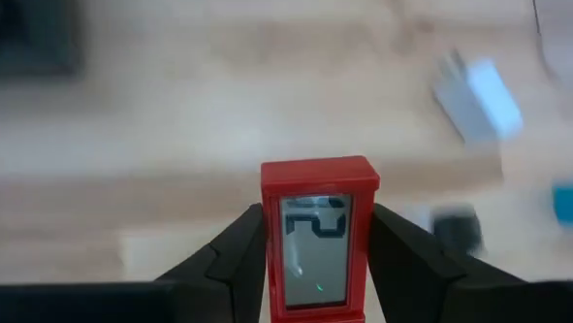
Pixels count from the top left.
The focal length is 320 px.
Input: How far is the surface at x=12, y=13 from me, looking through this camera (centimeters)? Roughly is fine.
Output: 19 cm.
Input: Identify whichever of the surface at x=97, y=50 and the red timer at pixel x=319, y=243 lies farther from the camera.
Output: The surface at x=97, y=50.
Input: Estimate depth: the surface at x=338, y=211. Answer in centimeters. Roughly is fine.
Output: 9 cm.
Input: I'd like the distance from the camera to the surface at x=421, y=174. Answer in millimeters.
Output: 226 mm.
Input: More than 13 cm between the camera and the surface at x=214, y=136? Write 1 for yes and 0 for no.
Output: 1
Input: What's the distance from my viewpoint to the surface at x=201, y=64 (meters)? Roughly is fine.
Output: 0.21 m.
